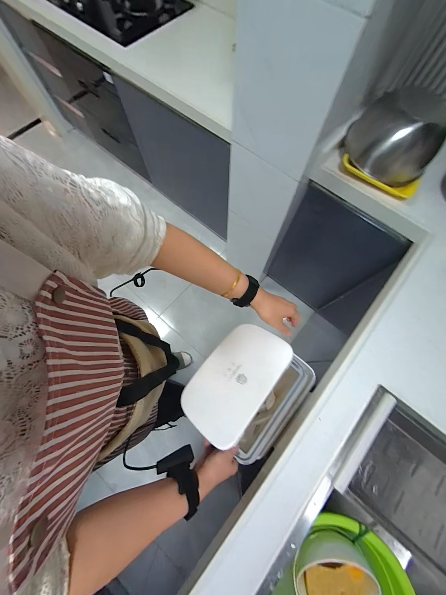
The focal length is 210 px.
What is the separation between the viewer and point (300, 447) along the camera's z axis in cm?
39.1

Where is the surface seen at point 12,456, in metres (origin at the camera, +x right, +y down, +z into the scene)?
(-0.154, 0.118, 0.150)

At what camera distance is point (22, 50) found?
135.9cm

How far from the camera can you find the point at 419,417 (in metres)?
0.40

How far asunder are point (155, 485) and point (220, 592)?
0.20m

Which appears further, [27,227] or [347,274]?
[347,274]

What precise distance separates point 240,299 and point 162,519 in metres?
0.36

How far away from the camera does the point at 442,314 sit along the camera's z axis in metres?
0.48

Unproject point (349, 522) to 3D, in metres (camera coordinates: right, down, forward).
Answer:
(0.257, 0.461, 0.407)

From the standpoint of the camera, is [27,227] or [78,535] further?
[78,535]

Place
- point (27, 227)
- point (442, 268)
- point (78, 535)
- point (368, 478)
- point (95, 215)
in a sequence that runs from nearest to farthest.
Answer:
point (27, 227)
point (95, 215)
point (78, 535)
point (368, 478)
point (442, 268)

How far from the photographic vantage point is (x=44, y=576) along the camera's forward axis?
19.4cm

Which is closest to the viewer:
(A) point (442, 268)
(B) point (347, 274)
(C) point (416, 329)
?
(C) point (416, 329)

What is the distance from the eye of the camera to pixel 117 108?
47.09 inches

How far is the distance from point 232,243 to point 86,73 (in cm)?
113.6

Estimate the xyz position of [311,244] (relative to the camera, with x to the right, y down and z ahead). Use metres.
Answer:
(0.432, -0.251, 1.025)

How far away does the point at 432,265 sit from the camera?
0.53m

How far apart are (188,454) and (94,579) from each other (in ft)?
0.60

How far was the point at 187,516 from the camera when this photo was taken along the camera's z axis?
0.33 m

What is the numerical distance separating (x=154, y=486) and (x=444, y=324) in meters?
0.68

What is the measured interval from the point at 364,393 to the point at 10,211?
0.58 metres

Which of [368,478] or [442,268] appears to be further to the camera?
[442,268]

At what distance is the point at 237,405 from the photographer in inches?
16.21
